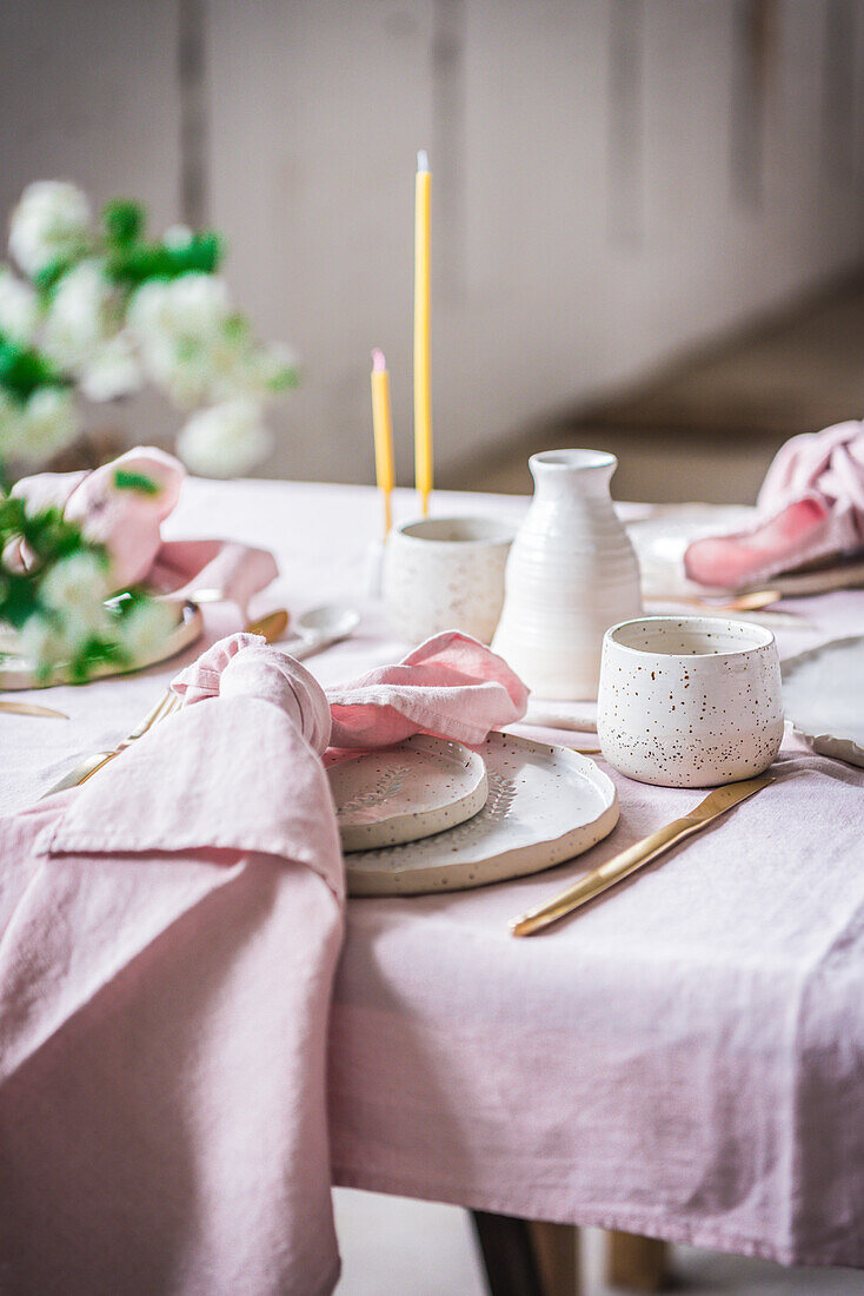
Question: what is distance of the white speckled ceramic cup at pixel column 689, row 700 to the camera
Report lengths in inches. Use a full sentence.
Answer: The distance between the lens and the white speckled ceramic cup at pixel column 689, row 700 is 39.1 inches.

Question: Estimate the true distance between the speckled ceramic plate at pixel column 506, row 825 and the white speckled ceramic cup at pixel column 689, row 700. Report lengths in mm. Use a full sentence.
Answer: In the real scene, the speckled ceramic plate at pixel column 506, row 825 and the white speckled ceramic cup at pixel column 689, row 700 are separated by 113 millimeters, point to point.

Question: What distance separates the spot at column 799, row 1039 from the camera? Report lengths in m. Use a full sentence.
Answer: The camera is separated from the spot at column 799, row 1039 by 0.832 meters.

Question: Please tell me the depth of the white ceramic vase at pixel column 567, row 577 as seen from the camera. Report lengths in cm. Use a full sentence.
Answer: Seen from the camera, the white ceramic vase at pixel column 567, row 577 lies at a depth of 115.5 centimeters.

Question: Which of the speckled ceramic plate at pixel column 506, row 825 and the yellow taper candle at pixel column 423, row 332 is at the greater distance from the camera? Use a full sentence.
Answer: Out of the speckled ceramic plate at pixel column 506, row 825 and the yellow taper candle at pixel column 423, row 332, the one further from the camera is the yellow taper candle.

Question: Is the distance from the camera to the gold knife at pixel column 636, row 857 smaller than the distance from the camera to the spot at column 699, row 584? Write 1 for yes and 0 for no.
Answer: 1

